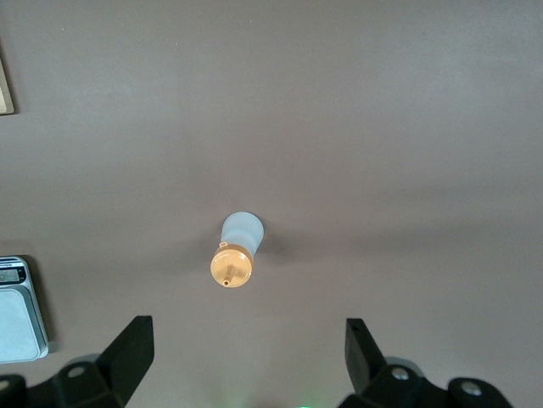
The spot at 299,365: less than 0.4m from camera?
no

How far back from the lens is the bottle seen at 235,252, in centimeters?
41.5cm

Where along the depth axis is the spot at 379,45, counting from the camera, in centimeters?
49.8cm

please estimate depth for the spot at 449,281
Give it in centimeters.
59.0cm

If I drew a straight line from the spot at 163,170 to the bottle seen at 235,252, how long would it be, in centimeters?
22.4cm

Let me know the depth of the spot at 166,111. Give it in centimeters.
52.5cm

